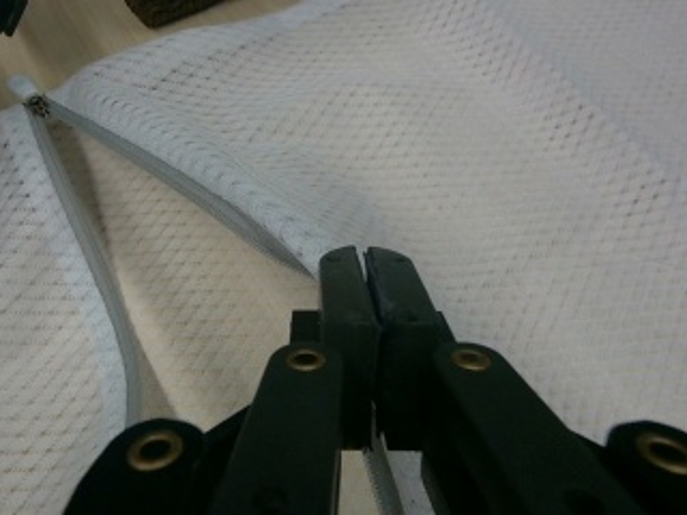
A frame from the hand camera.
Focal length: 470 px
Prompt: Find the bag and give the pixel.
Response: x=563, y=162

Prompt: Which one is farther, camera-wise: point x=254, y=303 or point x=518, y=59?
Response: Point x=518, y=59

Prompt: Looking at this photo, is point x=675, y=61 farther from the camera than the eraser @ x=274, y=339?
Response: No eraser in view

